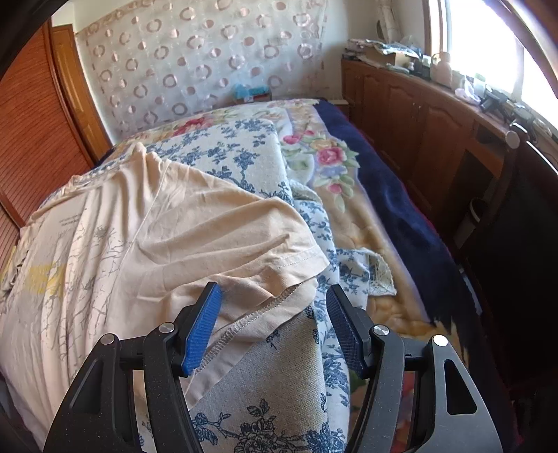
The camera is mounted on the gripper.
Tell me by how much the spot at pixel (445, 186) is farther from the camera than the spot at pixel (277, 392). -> Around 0.692m, I think.
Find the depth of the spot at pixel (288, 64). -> Looks like 1.456m.
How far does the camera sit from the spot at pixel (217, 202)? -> Somewhere near 0.185m.
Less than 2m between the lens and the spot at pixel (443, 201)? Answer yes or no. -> yes
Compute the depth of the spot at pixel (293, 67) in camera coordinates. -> The depth is 1.476m.
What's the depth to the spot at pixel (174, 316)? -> Looks like 0.109m.
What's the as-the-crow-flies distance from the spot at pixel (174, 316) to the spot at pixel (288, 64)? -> It's about 2.020m.
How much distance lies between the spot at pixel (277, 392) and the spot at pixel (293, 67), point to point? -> I get 2.056m.
